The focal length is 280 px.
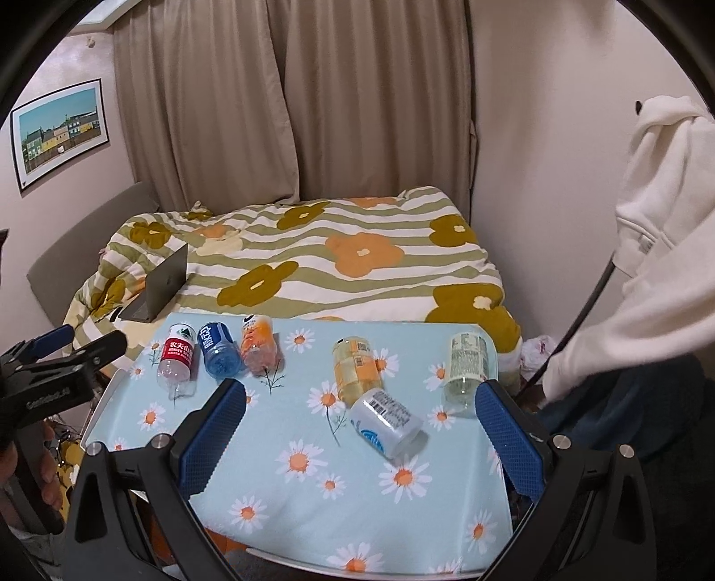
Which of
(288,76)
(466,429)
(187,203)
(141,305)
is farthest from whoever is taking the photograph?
(187,203)

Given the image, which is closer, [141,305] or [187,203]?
[141,305]

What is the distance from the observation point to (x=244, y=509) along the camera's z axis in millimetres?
256

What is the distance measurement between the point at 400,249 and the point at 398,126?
85.4cm

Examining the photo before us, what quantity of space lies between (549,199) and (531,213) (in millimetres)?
132

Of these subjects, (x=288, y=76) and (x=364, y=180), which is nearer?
(x=288, y=76)

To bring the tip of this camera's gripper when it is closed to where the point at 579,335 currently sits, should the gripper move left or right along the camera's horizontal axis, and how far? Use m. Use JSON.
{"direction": "right", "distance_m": 0.212}

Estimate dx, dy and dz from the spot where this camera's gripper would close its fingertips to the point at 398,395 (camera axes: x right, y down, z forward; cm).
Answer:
(5.7, 9.6, 25.3)

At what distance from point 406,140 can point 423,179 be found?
273mm

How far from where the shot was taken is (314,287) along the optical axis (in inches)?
33.55

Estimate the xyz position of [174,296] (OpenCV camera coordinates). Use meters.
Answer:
(-0.751, -0.031, 0.943)

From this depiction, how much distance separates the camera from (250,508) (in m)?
0.257

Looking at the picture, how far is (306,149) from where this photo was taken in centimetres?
134.3

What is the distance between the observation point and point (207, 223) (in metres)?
1.441

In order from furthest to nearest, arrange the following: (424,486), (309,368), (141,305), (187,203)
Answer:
(187,203) > (141,305) > (309,368) > (424,486)

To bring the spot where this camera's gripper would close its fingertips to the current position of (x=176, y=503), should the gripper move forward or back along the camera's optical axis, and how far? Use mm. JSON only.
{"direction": "back", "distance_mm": 87}

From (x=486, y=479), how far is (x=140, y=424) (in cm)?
55.4

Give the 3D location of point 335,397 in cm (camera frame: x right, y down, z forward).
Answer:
(-3.3, 13.7, 38.7)

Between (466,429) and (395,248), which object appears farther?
(395,248)

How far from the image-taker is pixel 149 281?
2.437ft

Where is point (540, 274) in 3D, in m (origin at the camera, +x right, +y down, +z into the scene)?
(0.617, -0.103, 0.784)

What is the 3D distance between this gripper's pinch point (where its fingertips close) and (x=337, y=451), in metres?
0.251

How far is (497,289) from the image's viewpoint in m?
0.678

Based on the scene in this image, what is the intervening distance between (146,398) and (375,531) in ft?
1.478

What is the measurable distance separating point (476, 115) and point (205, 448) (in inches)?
63.34

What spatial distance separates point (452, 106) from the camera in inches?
44.61

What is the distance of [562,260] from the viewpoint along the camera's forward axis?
64.3 cm
